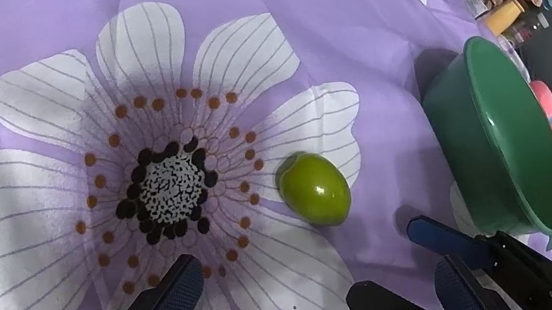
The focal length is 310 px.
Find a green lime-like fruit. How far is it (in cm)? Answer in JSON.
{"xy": [313, 185], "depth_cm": 16.2}
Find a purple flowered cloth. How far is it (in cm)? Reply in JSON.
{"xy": [127, 53], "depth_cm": 13.0}
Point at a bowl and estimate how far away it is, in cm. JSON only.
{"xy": [484, 124], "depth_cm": 19.3}
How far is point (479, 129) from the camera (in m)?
0.202
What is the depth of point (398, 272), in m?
0.195
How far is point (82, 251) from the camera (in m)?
0.106
